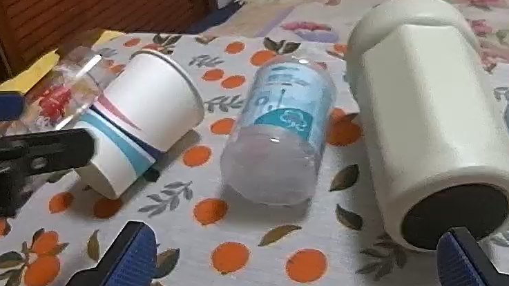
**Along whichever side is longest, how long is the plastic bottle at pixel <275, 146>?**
close to 9.4cm

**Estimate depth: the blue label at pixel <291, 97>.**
Close to 23.9cm.

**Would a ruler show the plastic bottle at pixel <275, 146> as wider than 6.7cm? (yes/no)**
no

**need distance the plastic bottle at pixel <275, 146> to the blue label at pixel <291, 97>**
Somewhere around 3.5cm.

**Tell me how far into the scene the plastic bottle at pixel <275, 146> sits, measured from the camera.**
Looks like 21.7cm.

